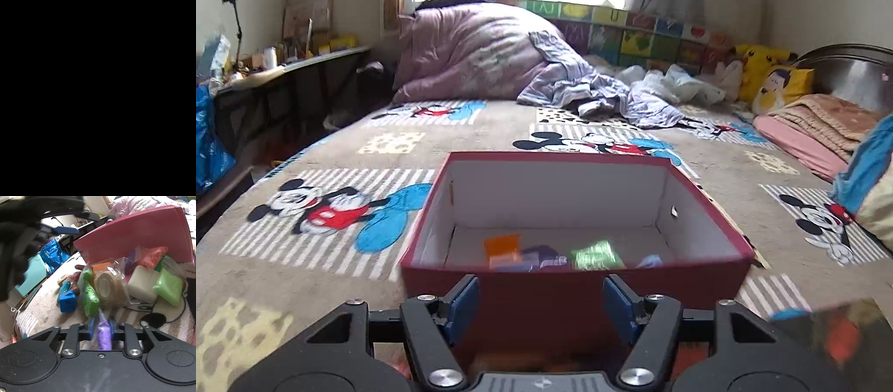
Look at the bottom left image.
Give an estimate of the distance between the point at (101, 252) and the purple packet seen at (103, 336).
=> approximately 20.6cm
Which one's nearer, the purple packet seen at (103, 336) or the point at (56, 230)?
=> the purple packet seen at (103, 336)
Give me the depth of the point at (37, 300).
=> approximately 39.5cm
The point at (178, 253) is less than 30cm from camera, true?
=> yes
